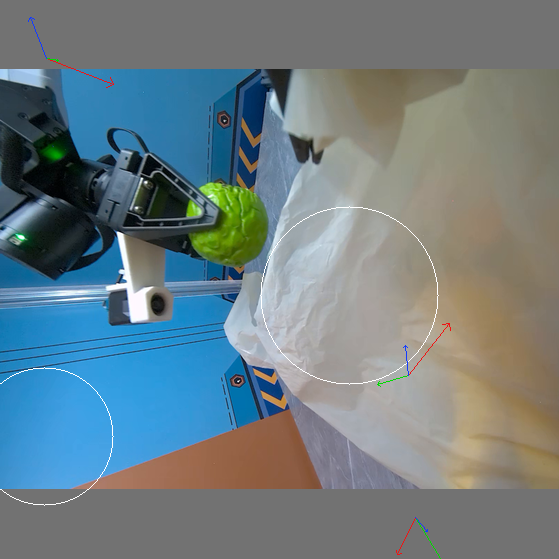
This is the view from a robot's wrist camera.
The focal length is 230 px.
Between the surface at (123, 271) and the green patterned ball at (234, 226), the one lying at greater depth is the surface at (123, 271).
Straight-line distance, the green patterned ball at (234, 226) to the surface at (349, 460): 18.4 in.
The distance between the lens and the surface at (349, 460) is 17.1 in.
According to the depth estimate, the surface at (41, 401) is 25.1 in from the camera.
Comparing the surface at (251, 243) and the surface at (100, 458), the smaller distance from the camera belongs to the surface at (251, 243).
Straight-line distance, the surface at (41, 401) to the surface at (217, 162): 30.7 in.
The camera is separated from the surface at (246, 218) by 8.4 in.
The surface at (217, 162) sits 34.2 in from the camera.
